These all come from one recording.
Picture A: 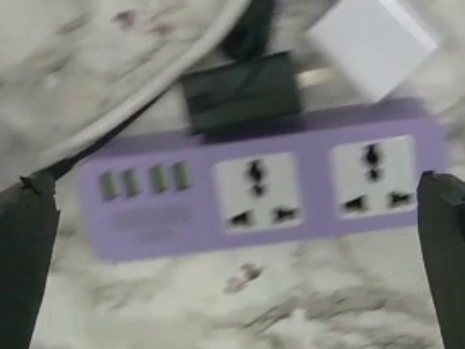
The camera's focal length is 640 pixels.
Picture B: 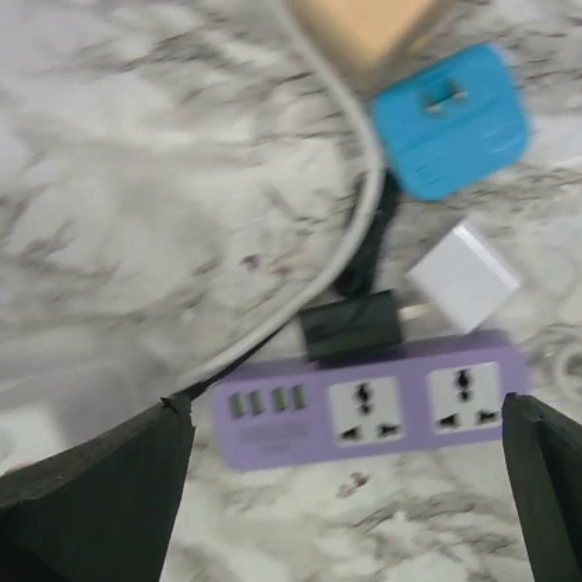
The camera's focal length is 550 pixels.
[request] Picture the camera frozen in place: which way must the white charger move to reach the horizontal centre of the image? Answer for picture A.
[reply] Left.
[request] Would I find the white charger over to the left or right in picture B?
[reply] Right.
